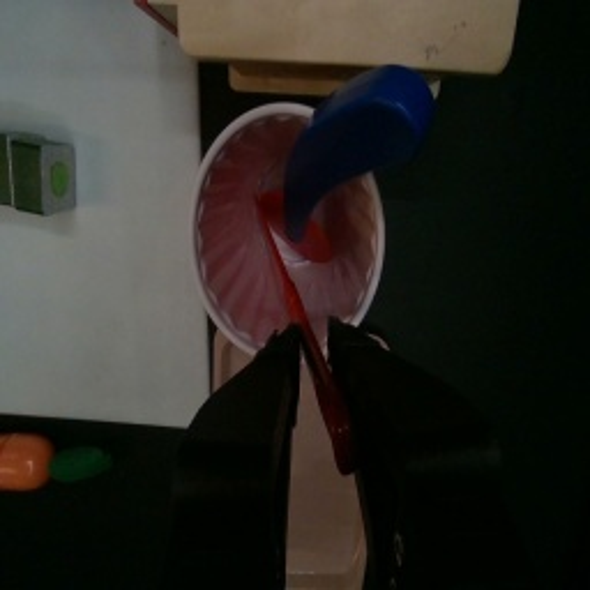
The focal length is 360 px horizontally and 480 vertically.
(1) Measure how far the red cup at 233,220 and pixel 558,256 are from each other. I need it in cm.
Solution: Somewhere around 25.9 cm.
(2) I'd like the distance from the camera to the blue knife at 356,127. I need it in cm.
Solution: Depth: 12.6 cm.
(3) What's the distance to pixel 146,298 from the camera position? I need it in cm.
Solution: 30.9 cm from the camera.
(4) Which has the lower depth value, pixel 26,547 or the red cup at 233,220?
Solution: The red cup at 233,220 is nearer.
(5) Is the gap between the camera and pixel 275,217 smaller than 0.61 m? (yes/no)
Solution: Yes
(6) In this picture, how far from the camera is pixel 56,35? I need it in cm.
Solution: Roughly 26.4 cm from the viewpoint.
